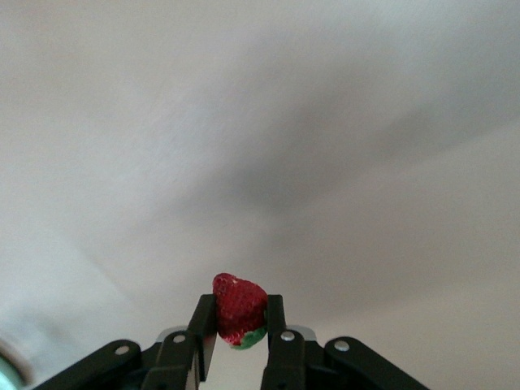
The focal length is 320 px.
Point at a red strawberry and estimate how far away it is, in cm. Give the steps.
Location: (240, 298)
Endpoints: (240, 279), (240, 348)
Apparent size = 348 − 279 = 69 px
Actual size ≈ 3.3 cm
Depth = focal length × actual size / apparent size = 320 × 3.3 / 69 = 15.3 cm
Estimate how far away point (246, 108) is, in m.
0.260
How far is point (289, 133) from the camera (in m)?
0.261
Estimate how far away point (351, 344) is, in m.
0.108
